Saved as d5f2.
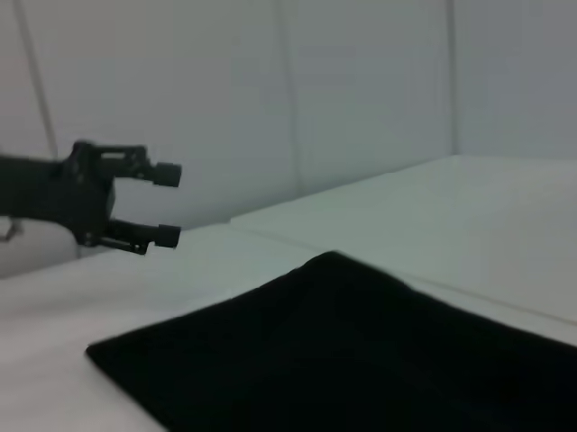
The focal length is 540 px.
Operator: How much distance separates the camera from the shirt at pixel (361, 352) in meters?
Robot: about 0.412 metres
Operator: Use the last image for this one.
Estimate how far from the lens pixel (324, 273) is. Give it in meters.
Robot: about 0.568 metres
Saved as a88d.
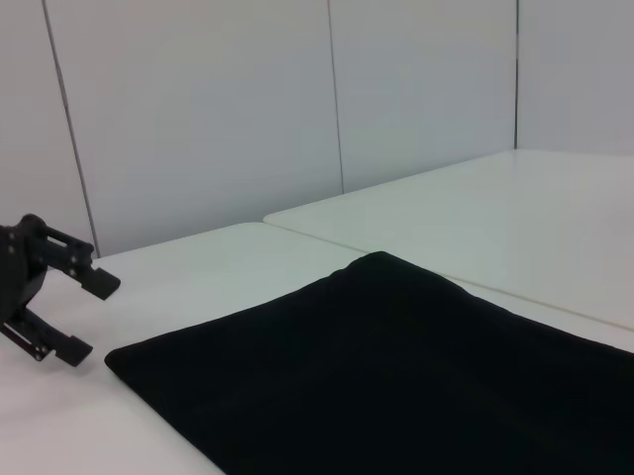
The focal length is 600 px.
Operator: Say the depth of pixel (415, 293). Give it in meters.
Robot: about 0.524 metres
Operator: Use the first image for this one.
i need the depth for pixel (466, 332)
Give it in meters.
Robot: about 0.423 metres
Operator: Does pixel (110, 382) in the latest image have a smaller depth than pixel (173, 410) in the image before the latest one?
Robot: no
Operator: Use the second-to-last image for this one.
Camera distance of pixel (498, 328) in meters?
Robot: about 0.424 metres
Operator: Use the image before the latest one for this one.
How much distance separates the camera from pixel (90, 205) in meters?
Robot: about 0.472 metres
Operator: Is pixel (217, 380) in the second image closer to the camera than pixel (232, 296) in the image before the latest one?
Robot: yes
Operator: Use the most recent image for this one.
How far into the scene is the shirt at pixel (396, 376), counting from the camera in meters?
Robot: about 0.393 metres
